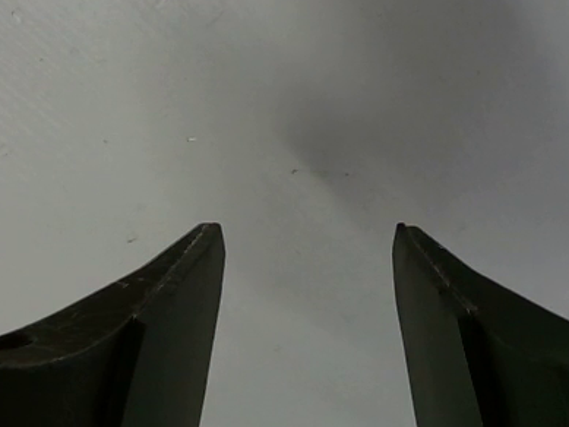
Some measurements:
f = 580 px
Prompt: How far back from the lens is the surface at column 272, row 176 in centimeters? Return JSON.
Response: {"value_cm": 19.5}

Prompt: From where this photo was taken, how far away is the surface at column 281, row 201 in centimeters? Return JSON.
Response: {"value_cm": 20.2}

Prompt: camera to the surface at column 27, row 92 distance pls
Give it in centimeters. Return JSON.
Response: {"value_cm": 17.9}

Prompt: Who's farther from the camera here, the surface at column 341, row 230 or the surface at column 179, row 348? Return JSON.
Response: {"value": "surface at column 341, row 230"}

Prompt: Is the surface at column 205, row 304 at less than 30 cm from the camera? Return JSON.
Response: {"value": true}

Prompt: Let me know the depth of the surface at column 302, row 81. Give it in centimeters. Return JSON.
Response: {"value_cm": 17.2}

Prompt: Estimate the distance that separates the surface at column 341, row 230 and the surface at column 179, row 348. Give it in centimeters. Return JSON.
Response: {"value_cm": 10.9}

